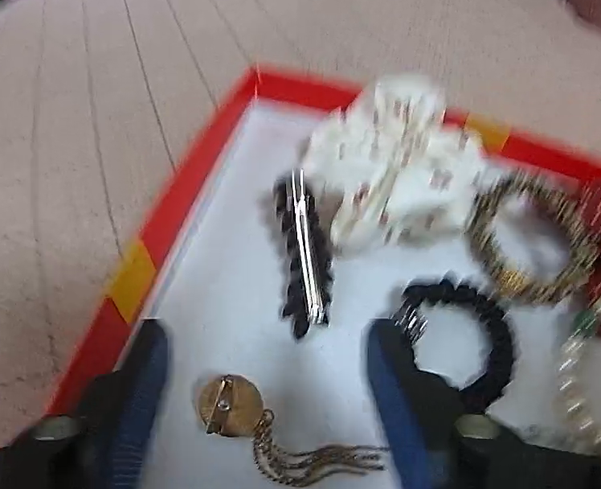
Distance between the red-rimmed white tray at pixel (x=145, y=286) and the gold tassel brooch at pixel (x=227, y=407) please
Use cm. Answer: 5.3 centimetres
Now determine: pixel (x=427, y=403) or the gold tassel brooch at pixel (x=227, y=407), which is farther from the camera? Answer: The gold tassel brooch at pixel (x=227, y=407)
Estimate the depth separation of pixel (x=261, y=341) relative to pixel (x=116, y=454). Use cm. Answer: 9.5 centimetres
Guess how far the red-rimmed white tray at pixel (x=145, y=286) is from the lens. Use cm. Answer: 16.8 centimetres
Of the two, pixel (x=273, y=398) and pixel (x=111, y=91), which is closest to the camera? Answer: Pixel (x=273, y=398)
How far is pixel (x=200, y=234) from me, looking through this camera? Use cm. Answer: 19.9 centimetres
Find the distance between pixel (x=471, y=222) and the camera. Use cm. Answer: 21.2 centimetres
Please estimate how far pixel (x=200, y=234) lies from pixel (x=273, y=398). Use cm. Answer: 7.6 centimetres
